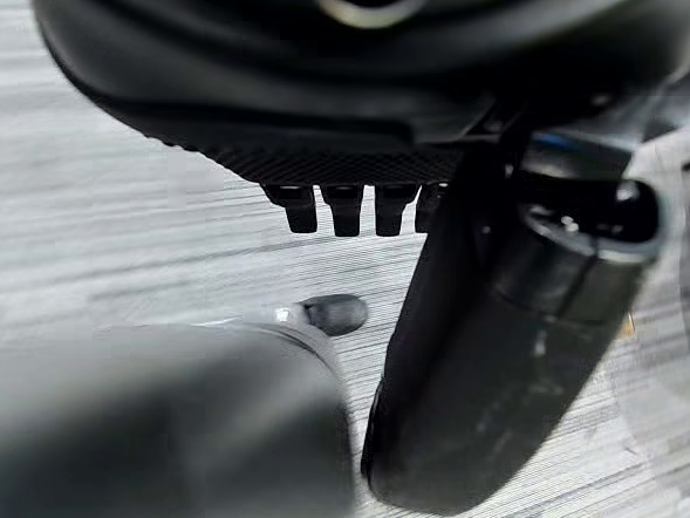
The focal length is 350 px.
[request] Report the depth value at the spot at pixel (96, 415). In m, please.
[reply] ~0.099 m
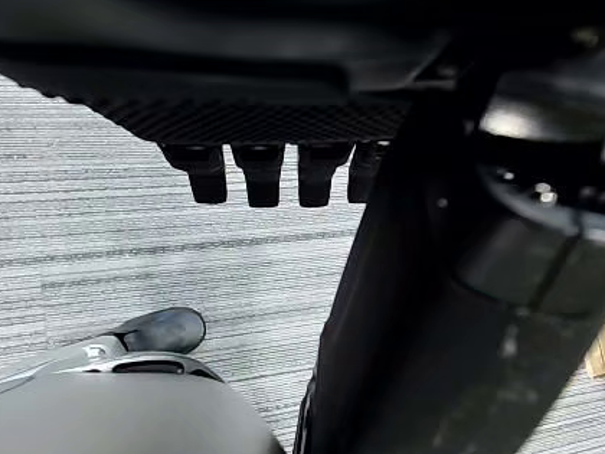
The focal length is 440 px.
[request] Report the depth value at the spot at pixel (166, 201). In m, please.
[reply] ~0.624 m
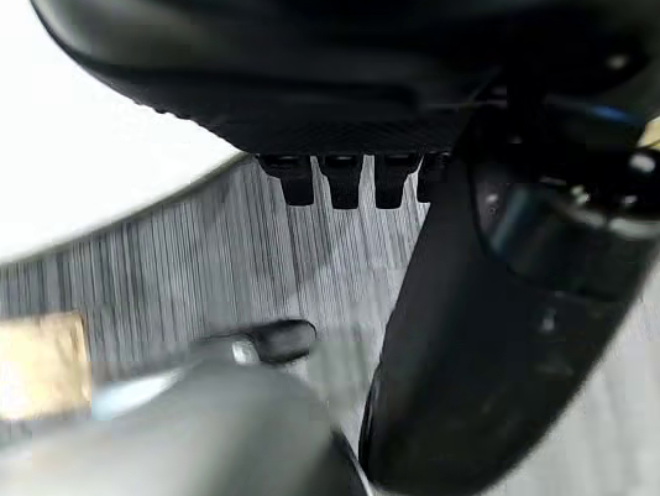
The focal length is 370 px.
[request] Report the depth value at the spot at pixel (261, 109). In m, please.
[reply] ~0.070 m
